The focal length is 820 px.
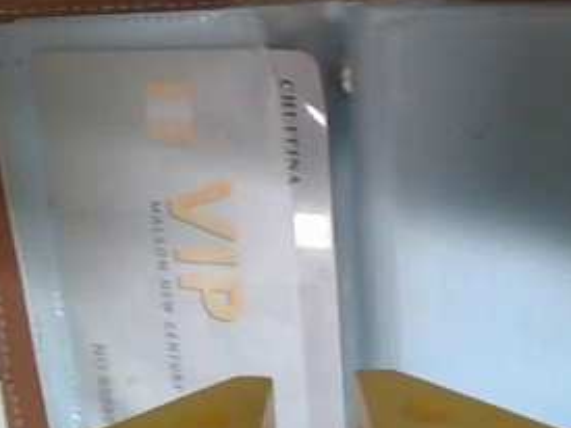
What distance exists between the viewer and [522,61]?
4.69 inches

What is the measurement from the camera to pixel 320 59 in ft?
0.421

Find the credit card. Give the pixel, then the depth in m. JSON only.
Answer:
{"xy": [177, 231], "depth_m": 0.148}

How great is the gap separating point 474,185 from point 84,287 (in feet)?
0.254

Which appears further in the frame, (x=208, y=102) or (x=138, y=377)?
(x=138, y=377)

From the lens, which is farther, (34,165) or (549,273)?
(34,165)

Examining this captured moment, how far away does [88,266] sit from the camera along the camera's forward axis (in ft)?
0.517

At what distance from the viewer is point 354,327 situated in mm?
145

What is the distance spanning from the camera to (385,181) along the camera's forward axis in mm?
132

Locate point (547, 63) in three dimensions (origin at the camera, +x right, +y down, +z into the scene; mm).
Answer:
(38, -22, 118)

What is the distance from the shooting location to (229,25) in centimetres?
13.0

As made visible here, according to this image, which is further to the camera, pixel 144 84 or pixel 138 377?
pixel 138 377

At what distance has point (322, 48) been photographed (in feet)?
0.421

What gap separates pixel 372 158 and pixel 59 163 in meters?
0.059

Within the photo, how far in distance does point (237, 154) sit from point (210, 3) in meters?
0.026

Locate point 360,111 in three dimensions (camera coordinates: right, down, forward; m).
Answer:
(0.012, -0.017, 0.131)

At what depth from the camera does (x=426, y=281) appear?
13.5cm

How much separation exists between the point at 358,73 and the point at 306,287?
3.9cm
